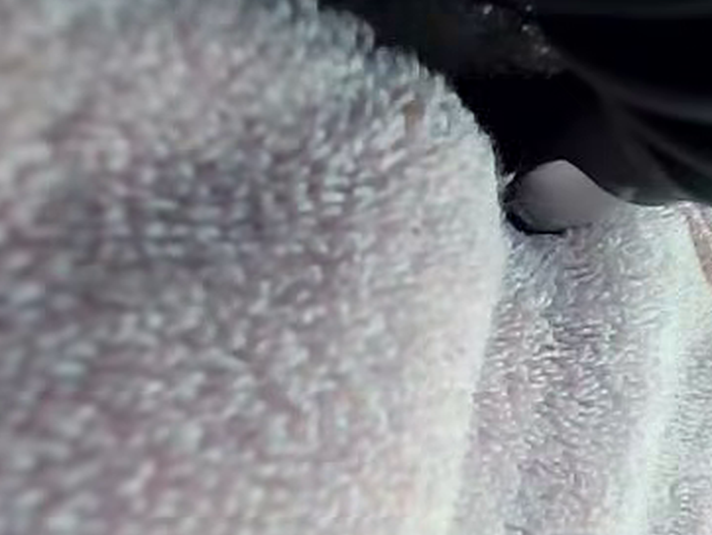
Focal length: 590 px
1. distance camera the spot at (543, 337)
In cm, please.
8.2 cm
2. How far does the camera sit from the spot at (262, 156) in cm?
7.1 cm
3. Need depth of the spot at (235, 211) from the camera. In cm, please.
7.0 cm
